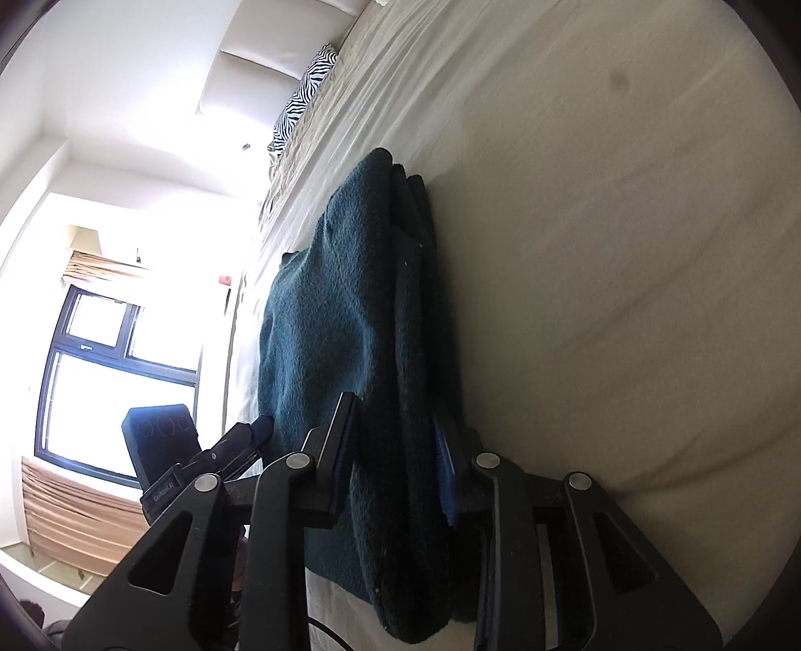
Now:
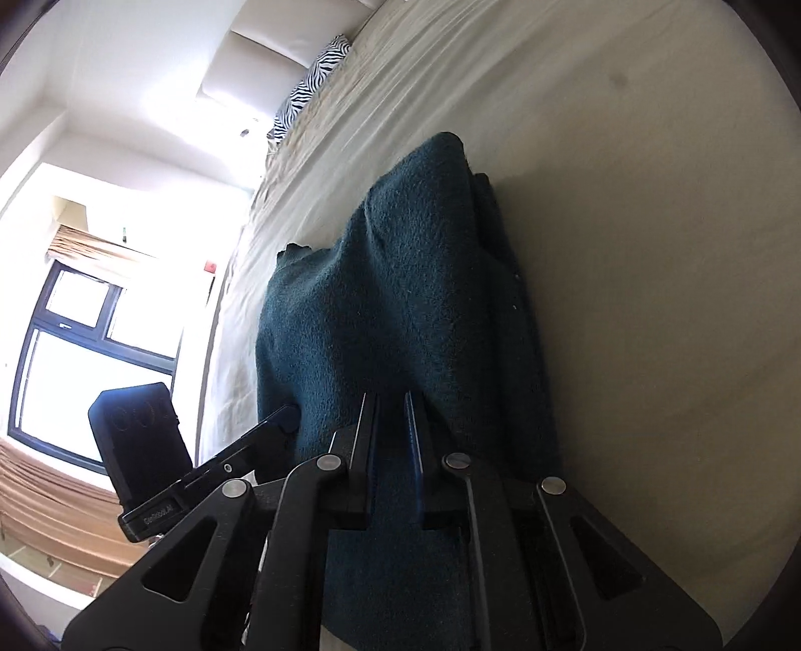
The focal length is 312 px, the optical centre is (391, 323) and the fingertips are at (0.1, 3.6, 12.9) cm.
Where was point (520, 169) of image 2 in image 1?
[445, 167]
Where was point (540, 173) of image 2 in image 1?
[458, 168]
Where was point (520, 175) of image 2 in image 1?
[445, 171]
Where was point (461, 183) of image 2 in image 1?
[380, 184]
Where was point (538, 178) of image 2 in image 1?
[456, 172]
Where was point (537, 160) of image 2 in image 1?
[456, 158]
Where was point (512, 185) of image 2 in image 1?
[439, 181]
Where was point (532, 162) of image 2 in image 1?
[453, 160]
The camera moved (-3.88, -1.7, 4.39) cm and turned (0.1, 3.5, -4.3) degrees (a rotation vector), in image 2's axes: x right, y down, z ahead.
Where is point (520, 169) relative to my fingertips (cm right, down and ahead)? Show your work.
Same point in image 1: (445, 167)
Lens distortion: too large to triangulate
Depth ≈ 14.6 cm
Right of the camera ≈ 7.1 cm
Down from the camera ≈ -8.5 cm
Offset = (right, down, depth) - fingertips = (7.1, -8.5, 14.6) - (0.1, 3.6, 12.9) = (7.0, -12.1, 1.7) cm
Between the fingers? no
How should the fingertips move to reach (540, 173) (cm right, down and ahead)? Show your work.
Same point in image 1: (458, 168)
Lens distortion: too large to triangulate
Depth ≈ 13.5 cm
Right of the camera ≈ 7.8 cm
Down from the camera ≈ -7.8 cm
Offset = (right, down, depth) - fingertips = (7.8, -7.8, 13.5) - (0.1, 3.6, 12.9) = (7.7, -11.4, 0.6) cm
Between the fingers? no
